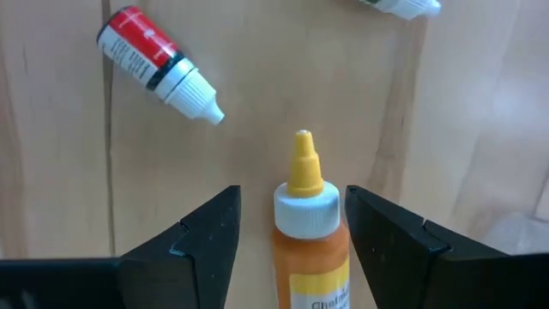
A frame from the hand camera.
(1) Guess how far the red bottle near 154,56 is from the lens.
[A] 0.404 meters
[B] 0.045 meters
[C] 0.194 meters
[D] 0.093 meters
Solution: D
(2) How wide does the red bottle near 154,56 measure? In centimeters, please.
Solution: 1.7 centimeters
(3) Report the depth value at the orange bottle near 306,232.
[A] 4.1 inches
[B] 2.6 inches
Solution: A
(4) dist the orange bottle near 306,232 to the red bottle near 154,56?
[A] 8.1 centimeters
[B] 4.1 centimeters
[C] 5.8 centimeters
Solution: A
